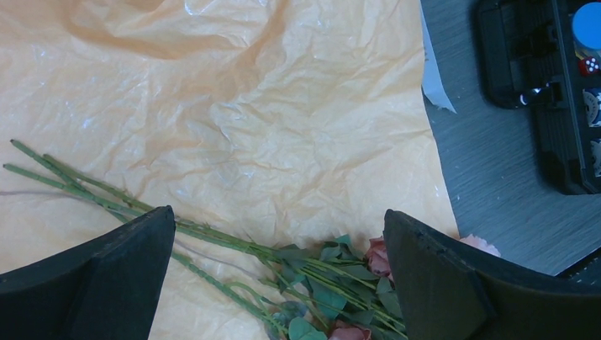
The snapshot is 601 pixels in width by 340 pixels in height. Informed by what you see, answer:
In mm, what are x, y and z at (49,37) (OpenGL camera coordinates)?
(-224, 118, -310)

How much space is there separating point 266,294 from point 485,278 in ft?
0.92

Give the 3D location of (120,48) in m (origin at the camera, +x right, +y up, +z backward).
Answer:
(-0.165, 0.111, -0.322)

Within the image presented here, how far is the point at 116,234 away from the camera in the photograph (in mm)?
107

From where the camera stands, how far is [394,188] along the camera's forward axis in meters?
0.38

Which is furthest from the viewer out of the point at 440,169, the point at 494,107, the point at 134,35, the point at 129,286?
the point at 494,107

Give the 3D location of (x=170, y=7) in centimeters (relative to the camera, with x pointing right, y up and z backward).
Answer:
(-11.1, 13.7, -30.1)

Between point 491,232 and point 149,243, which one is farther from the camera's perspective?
point 491,232

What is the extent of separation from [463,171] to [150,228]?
366mm

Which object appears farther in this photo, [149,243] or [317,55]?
[317,55]

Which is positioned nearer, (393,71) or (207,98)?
(207,98)

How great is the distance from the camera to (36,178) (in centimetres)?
30.5

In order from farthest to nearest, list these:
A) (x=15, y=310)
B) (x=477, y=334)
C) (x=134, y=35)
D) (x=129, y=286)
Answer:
(x=134, y=35)
(x=129, y=286)
(x=477, y=334)
(x=15, y=310)

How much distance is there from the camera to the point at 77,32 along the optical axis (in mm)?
306

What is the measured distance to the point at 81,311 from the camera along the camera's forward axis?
7.8 centimetres

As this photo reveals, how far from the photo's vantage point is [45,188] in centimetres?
30.8

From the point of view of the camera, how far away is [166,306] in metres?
0.32

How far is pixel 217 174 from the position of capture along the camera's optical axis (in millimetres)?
336

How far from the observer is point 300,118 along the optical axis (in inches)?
13.82

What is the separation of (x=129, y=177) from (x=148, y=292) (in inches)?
9.24

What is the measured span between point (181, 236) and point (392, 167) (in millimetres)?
219

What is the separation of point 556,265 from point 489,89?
21.2 cm

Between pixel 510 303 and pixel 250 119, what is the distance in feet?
0.94
